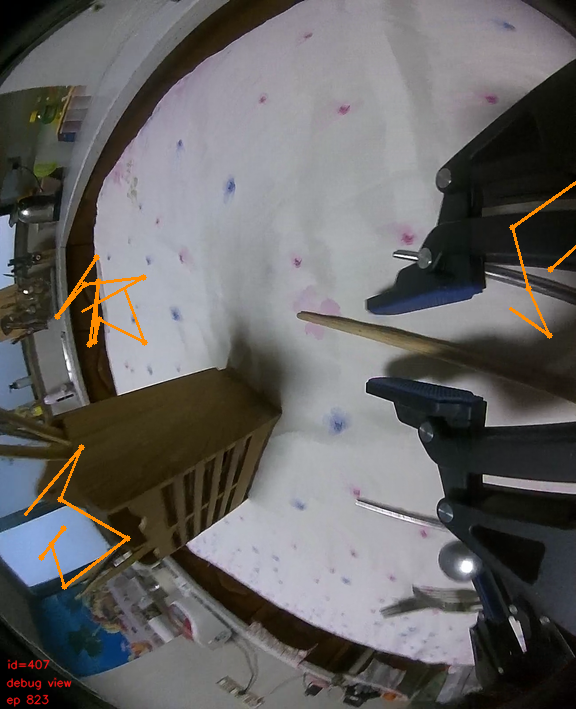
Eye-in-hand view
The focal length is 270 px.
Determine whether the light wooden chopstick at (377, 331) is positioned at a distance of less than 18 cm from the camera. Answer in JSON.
{"result": true}
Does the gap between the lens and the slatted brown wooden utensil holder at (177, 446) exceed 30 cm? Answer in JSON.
{"result": false}
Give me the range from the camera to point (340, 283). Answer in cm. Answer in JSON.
{"result_cm": 13.7}
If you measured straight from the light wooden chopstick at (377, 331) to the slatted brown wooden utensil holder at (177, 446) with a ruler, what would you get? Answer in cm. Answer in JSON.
{"result_cm": 12.4}
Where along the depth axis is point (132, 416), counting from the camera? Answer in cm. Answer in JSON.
{"result_cm": 13.6}
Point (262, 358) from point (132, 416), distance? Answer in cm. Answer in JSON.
{"result_cm": 9.5}
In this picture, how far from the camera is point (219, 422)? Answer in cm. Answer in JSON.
{"result_cm": 16.3}
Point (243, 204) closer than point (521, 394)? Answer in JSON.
{"result": false}
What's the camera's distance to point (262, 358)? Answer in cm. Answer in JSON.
{"result_cm": 18.4}
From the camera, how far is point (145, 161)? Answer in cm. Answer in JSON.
{"result_cm": 22.7}
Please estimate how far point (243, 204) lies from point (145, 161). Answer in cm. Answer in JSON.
{"result_cm": 20.6}
